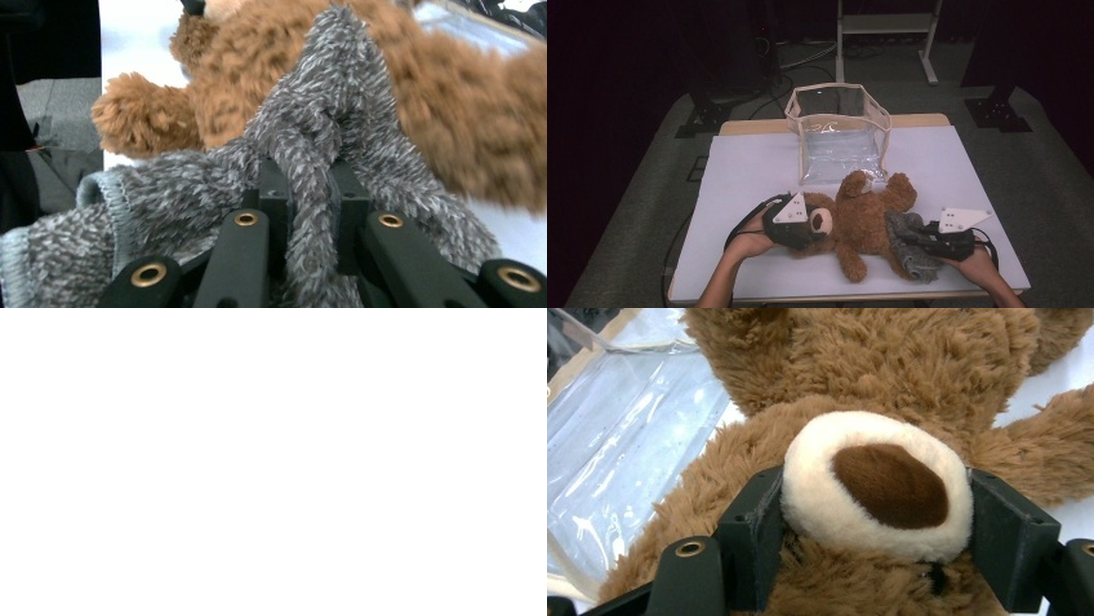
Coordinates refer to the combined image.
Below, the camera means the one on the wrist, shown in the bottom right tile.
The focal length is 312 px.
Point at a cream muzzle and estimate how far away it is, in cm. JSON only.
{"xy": [878, 490], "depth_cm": 8.9}
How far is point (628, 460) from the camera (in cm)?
25.7
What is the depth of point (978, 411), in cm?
13.9
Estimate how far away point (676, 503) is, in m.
0.094
